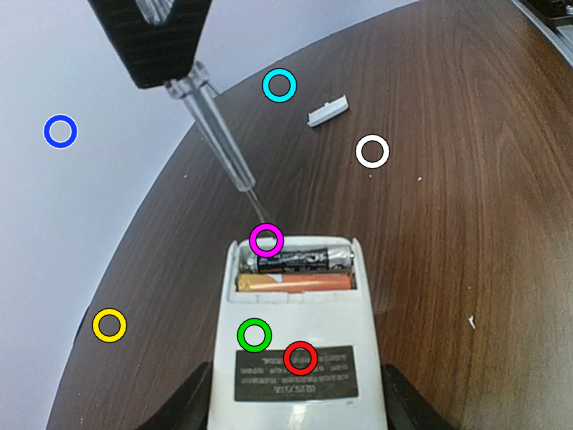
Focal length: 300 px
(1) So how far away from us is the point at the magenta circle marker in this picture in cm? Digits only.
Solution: 12.5
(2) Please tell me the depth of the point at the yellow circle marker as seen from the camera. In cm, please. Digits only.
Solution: 35.8
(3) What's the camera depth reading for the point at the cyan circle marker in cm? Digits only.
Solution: 48.0
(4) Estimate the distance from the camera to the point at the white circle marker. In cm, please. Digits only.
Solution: 24.5
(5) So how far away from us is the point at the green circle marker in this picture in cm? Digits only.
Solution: 9.3
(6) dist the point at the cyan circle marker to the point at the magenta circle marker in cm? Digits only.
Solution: 43.1
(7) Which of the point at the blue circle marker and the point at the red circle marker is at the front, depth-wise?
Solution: point at the red circle marker
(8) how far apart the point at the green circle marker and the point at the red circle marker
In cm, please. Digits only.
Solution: 1.7
